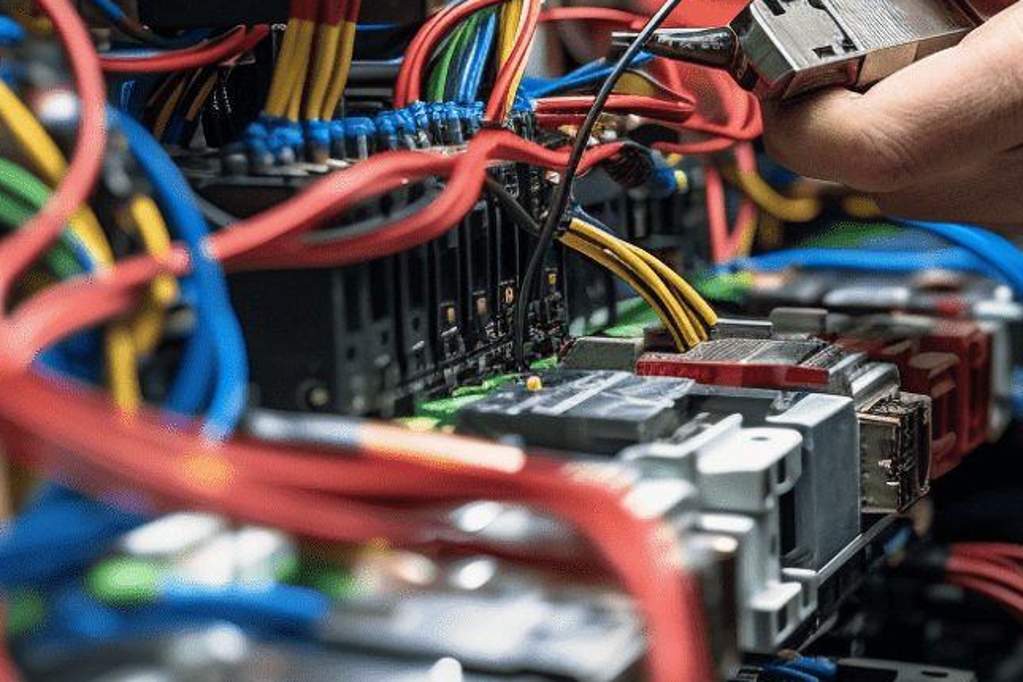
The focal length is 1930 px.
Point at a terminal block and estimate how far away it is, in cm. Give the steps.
Location: (777, 368)
Edges: (639, 357), (900, 375)
Size in pixels = √((900 − 639)² + (375 − 357)²) = 262 px
True size ≈ 8.2 cm
Depth = focal length × true size ÷ size in pixels = 1930 × 8.2 ÷ 262 = 60.4 cm
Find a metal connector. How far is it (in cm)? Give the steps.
Location: (825, 34)
Edges: (620, 48), (973, 10)
Size in pixels = √((973 − 620)² + (48 − 10)²) = 355 px
True size ≈ 11.4 cm
Depth = focal length × true size ÷ size in pixels = 1930 × 11.4 ÷ 355 = 62.0 cm
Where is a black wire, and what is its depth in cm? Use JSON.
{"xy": [613, 84], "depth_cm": 61.4}
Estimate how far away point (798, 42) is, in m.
0.605
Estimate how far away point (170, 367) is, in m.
0.447
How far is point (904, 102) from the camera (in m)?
0.598
